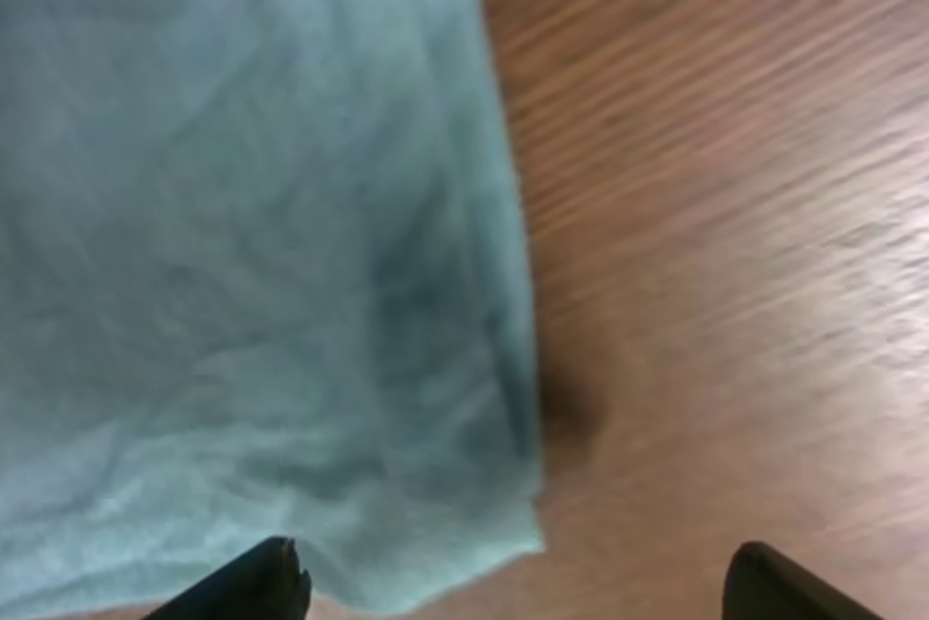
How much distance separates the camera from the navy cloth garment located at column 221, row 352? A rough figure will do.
11 cm
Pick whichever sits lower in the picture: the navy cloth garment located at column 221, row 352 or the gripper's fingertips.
the gripper's fingertips
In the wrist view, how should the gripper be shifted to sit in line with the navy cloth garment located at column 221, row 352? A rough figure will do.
left by 5 cm and up by 2 cm
